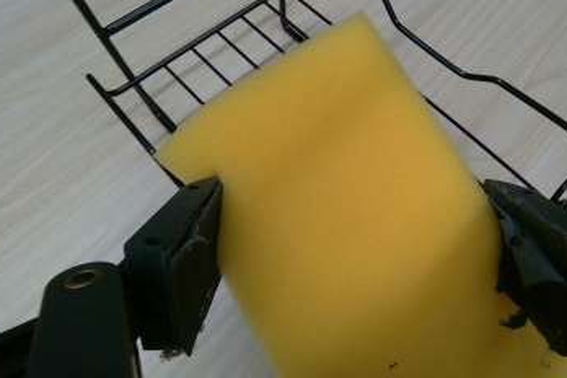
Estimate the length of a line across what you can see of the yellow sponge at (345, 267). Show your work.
True size ≈ 7.1 cm
Edge pixels: (253, 326), (478, 185)
Size in the image = sqrt((478 - 253)^2 + (326 - 185)^2) = 266 px
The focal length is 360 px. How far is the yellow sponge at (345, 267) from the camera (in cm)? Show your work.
Distance from the camera = focal length * true size / size in the image = 360 * 7.1 / 266 = 9.6 cm
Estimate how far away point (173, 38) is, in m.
0.237
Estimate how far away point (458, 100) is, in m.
0.228
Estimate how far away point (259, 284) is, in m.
0.092
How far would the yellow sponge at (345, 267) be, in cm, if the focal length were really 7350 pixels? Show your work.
Distance from the camera = focal length * true size / size in the image = 7350 * 7.1 / 266 = 196.2 cm
